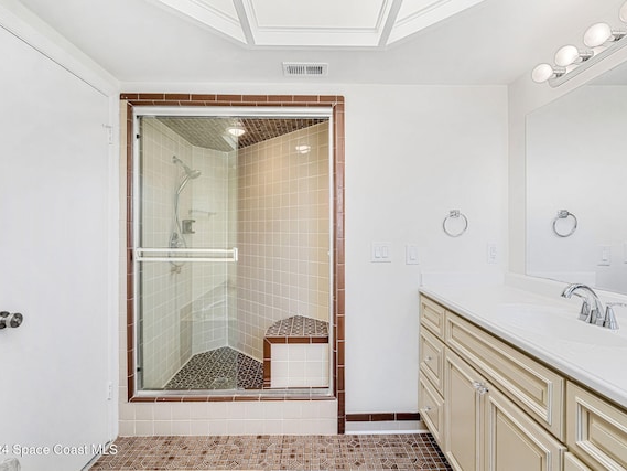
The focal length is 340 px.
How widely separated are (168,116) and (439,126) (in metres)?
1.73

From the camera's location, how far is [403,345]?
6.91 ft

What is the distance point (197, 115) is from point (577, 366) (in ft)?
7.31

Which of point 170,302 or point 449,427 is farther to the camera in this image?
point 170,302

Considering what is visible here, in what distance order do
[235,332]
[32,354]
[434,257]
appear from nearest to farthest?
1. [32,354]
2. [434,257]
3. [235,332]

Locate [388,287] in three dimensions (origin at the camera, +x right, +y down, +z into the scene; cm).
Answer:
(47, 33, 210)

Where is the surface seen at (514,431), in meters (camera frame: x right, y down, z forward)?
(0.67, 0.66, 1.11)

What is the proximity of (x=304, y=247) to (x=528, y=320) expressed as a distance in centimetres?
166

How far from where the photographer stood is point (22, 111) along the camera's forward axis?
54.0 inches

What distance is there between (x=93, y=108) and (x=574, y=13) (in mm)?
2340

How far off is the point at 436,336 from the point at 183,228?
1.76 m

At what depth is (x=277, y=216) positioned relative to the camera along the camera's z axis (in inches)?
113

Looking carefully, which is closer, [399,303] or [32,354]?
[32,354]

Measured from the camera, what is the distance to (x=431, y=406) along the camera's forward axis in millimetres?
1853

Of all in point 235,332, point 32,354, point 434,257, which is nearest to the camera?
point 32,354

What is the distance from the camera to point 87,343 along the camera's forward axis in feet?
5.87

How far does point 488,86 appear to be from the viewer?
209 centimetres

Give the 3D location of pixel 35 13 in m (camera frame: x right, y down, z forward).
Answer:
(-1.17, -0.93, 1.44)

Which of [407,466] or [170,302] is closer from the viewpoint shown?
[407,466]

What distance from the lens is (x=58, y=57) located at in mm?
1562

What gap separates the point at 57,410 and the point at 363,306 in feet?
5.34

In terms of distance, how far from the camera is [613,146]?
1427 millimetres

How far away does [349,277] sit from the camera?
2.10 m
